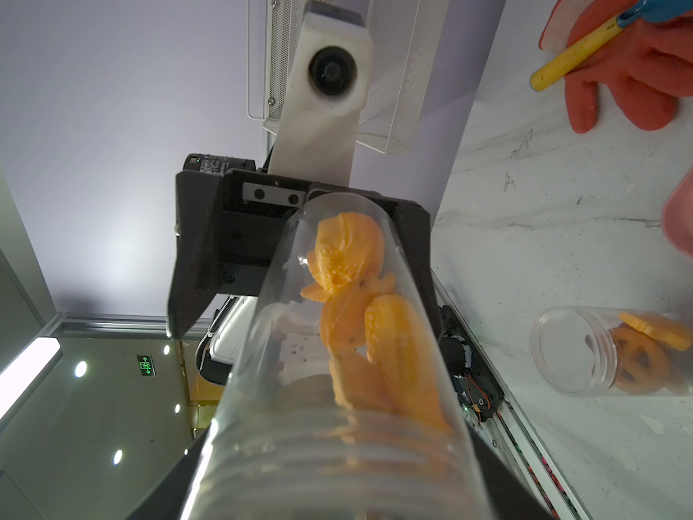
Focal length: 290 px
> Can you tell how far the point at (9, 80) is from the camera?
48.8 cm
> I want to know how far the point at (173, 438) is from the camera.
424.8 cm
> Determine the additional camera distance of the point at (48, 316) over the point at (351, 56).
85.7 cm
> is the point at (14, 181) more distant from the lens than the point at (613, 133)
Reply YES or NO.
YES
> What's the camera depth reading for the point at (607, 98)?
33.4 cm
